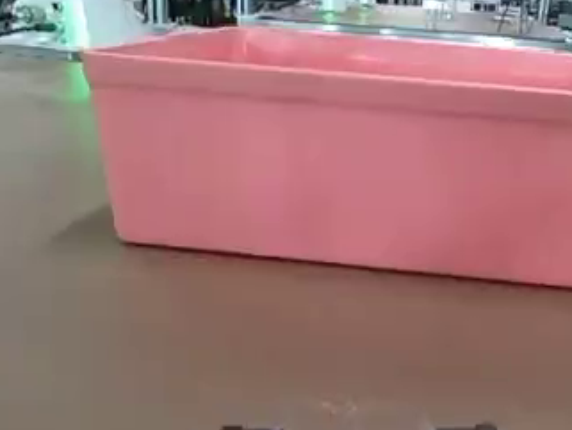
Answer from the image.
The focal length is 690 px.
### Range to the spot at (86, 239) (cm)? Digits only.
40.2

### Estimate how far from the lens the spot at (97, 232) is. (in cm) Digits only.
41.2

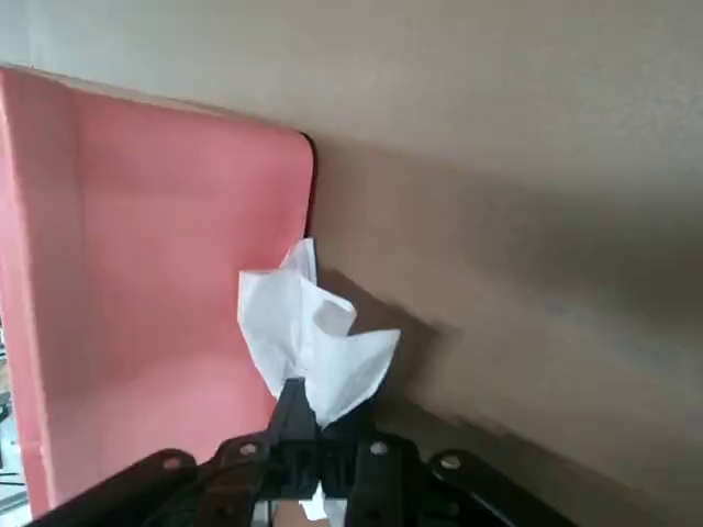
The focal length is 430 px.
### Range to the spot at (36, 480) (cm)? Digits only.
34.0

### Estimate how far from the lens the spot at (549, 298) is. (in cm) Digits only.
11.3

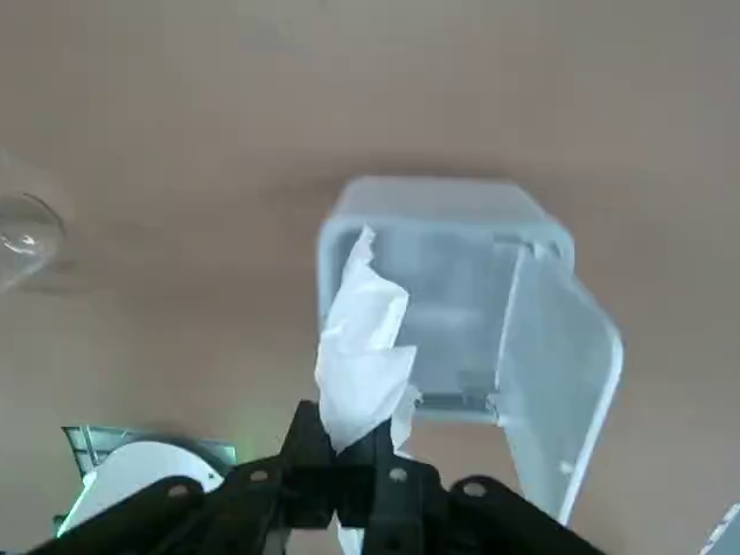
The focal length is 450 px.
### Range to the grey-white bin at (438, 196) (cm)? Digits only.
31.0

### Estimate how far from the lens the spot at (183, 147) is. (in cm) Digits only.
36.3

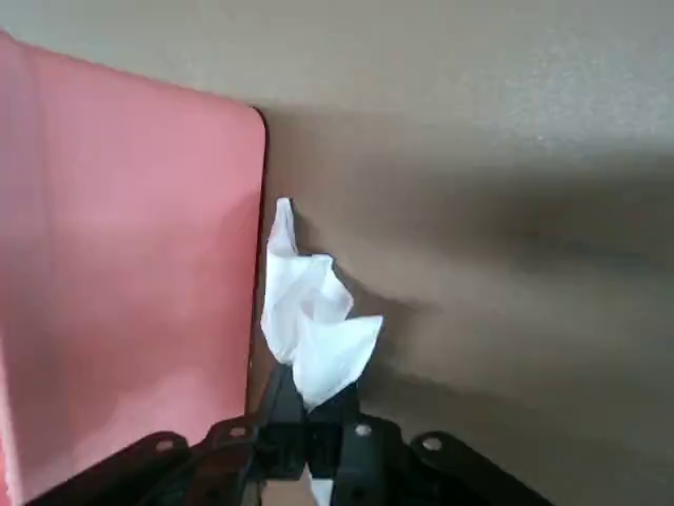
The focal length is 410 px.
### Range to the spot at (11, 179) (cm)? Digits only.
9.2

### Estimate how far from the lens the spot at (133, 135) is. (in cm) Digits only.
11.6

